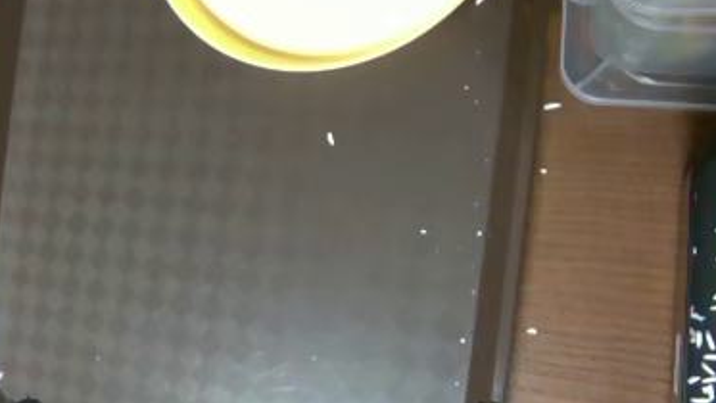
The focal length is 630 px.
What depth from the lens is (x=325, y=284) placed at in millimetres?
302

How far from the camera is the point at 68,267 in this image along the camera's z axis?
0.330m

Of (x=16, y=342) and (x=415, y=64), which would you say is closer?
(x=415, y=64)

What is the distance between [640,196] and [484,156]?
2.53 inches

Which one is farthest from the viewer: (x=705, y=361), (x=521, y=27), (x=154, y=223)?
(x=154, y=223)

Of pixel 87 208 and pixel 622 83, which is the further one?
pixel 87 208

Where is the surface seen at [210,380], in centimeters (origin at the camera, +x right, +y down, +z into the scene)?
(-7.6, 9.2, 30.9)

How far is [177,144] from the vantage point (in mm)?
323

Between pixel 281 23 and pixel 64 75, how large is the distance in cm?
13.3

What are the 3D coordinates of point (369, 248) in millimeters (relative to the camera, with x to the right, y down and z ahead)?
(4, 22, 300)

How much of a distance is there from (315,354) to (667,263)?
155 millimetres

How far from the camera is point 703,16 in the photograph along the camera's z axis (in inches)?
7.66

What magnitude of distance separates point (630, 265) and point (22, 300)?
0.313m

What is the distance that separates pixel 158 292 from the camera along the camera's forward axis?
12.53 inches

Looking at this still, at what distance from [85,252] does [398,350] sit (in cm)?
17.8

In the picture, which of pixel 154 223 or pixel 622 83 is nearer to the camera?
pixel 622 83

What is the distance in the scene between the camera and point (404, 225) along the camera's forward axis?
298mm

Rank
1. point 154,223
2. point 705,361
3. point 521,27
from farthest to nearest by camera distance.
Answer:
point 154,223 → point 521,27 → point 705,361

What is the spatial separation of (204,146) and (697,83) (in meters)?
0.218

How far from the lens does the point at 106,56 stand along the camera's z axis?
1.098 feet

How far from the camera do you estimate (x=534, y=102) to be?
291 millimetres

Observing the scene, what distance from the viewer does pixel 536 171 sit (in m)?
0.290

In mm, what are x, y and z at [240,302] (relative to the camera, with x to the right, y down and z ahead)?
(-60, 51, 309)
